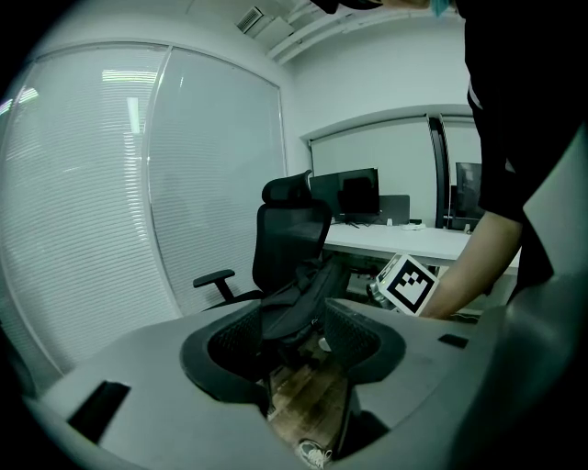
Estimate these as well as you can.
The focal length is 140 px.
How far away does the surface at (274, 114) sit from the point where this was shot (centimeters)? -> about 121.5 cm
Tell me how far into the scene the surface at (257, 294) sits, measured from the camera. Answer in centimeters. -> about 88.0 cm
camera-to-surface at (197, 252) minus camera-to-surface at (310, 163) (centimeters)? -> about -90.6 cm
